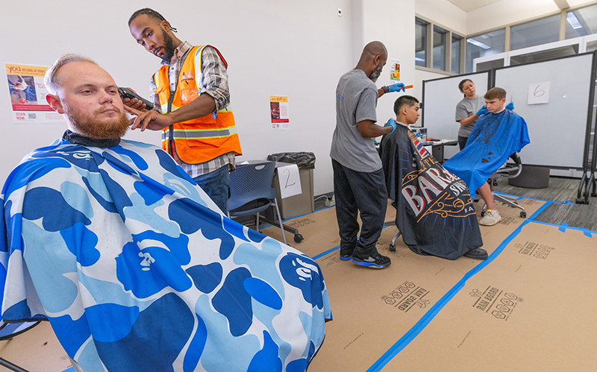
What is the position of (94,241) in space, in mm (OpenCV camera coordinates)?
(-507, 137, 745)

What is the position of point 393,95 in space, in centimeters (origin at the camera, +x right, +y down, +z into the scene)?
(141, -135, 445)

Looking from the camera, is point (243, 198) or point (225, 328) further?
point (243, 198)

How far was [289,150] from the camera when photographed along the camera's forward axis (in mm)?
3475

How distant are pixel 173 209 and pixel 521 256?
2332mm

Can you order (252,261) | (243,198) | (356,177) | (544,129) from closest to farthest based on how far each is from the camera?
(252,261)
(356,177)
(243,198)
(544,129)

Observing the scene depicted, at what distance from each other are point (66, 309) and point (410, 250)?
2.14m

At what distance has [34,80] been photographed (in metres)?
2.00

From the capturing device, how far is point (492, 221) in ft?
8.95

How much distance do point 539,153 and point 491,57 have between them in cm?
283

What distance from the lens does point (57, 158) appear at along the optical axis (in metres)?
0.82

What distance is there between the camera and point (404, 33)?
4.45 meters

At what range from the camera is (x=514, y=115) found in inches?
118

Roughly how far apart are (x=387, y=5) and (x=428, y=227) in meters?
3.41

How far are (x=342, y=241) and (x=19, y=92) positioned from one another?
2.38 meters

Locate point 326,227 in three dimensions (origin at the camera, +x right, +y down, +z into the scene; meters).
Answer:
(0.27, 0.40, 2.90)

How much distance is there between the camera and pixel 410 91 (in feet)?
16.1

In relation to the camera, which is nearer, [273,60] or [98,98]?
[98,98]

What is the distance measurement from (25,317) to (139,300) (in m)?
0.27

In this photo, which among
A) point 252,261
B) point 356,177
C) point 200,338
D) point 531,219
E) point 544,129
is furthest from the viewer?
point 544,129

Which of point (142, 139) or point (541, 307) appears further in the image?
point (142, 139)

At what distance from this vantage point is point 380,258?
6.58 feet

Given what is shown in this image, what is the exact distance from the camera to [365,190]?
1867mm
